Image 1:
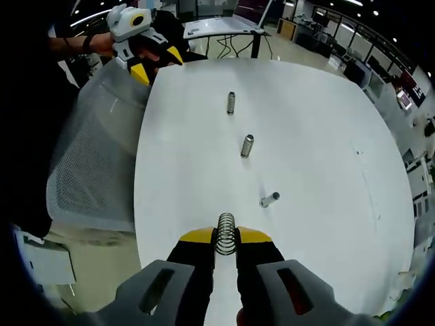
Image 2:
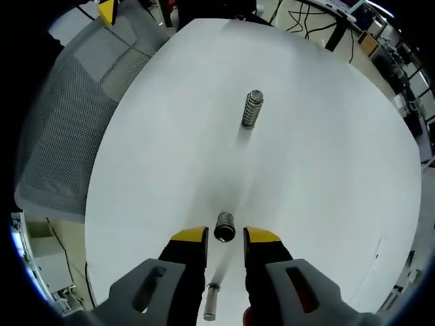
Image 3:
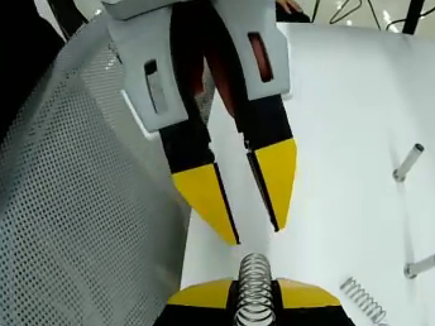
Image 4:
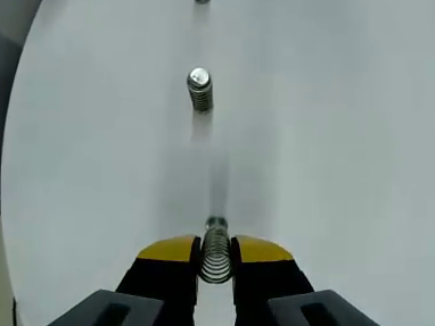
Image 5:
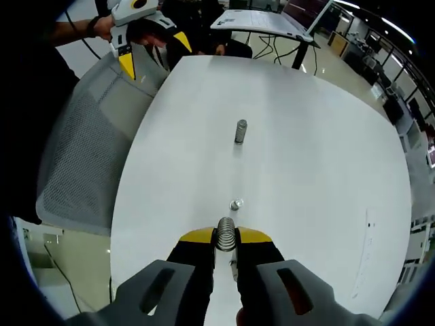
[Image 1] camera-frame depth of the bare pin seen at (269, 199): 7.7 inches
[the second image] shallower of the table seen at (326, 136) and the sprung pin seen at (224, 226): The sprung pin
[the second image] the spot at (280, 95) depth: 7.0 inches
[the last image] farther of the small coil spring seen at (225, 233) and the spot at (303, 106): The spot at (303, 106)
